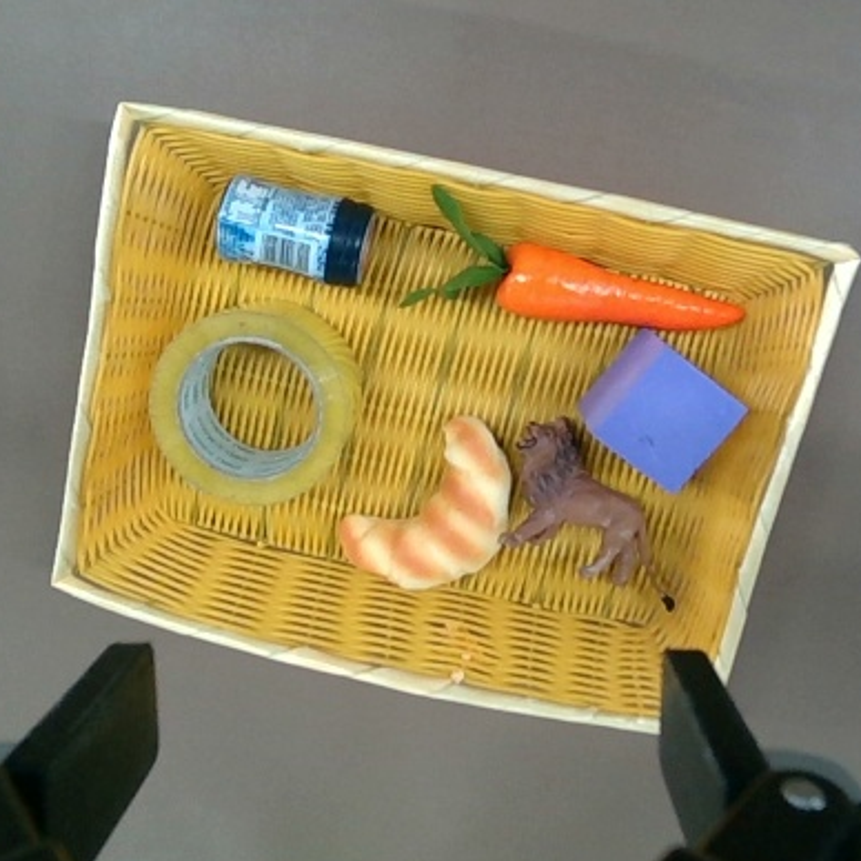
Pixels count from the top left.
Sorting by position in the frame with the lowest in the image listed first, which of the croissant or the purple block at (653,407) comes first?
the croissant

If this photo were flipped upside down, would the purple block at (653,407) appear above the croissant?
no

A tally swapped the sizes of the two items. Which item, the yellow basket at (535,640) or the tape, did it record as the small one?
the yellow basket

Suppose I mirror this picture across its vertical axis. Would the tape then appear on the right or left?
right

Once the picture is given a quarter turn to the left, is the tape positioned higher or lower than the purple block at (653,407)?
lower

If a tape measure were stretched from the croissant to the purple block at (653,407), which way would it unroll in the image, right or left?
right

